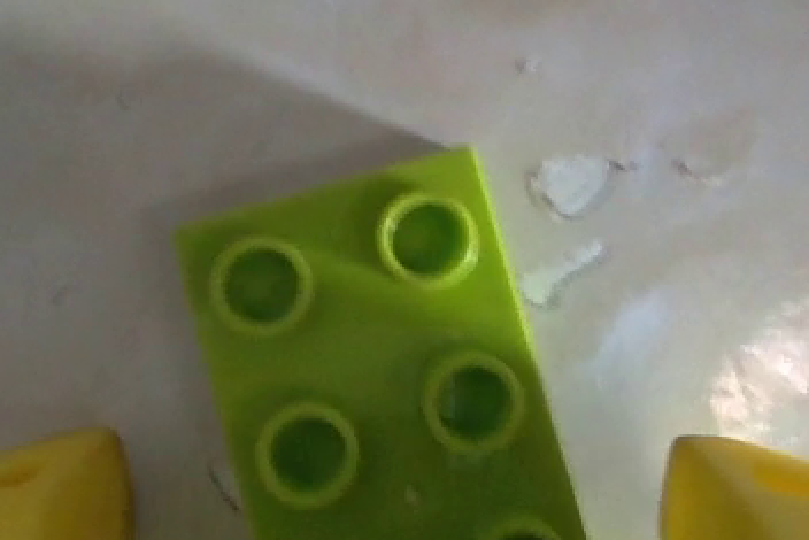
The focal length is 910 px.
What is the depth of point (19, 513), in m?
0.07
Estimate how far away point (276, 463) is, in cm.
8.1
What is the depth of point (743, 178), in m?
0.10
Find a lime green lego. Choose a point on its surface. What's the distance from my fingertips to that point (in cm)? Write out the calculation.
Where the fingertips would meet: pixel (397, 480), depth ≈ 9.4 cm
Lime green lego: pixel (407, 488), depth ≈ 8.2 cm
Ahead = object depth - fingertip depth = 8.2 - 9.4 = -1.2 cm
Right of the fingertips ≈ 0.1 cm
Down from the fingertips ≈ -0.4 cm
Distance = √(ahead² + right² + down²) = √((-1.2)² + 0.1² + (-0.4)²) = 1.3 cm
